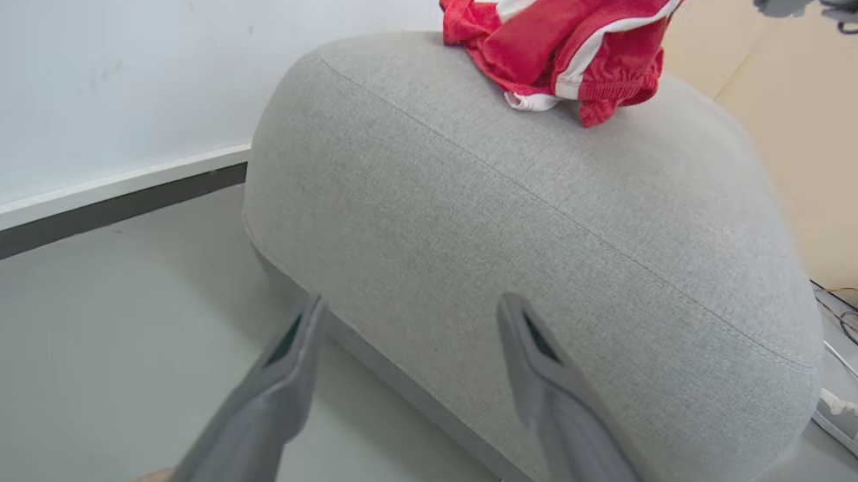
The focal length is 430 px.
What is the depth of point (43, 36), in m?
0.391
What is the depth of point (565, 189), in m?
0.328
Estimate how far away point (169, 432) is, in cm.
41.3
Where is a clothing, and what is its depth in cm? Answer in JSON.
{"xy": [584, 21], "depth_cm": 33.6}
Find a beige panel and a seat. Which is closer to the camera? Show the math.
Beige panel: pixel (844, 160), depth ≈ 115.0 cm
Seat: pixel (523, 247), depth ≈ 32.4 cm
Compare the depths: 32.4 < 115.0
Answer: seat
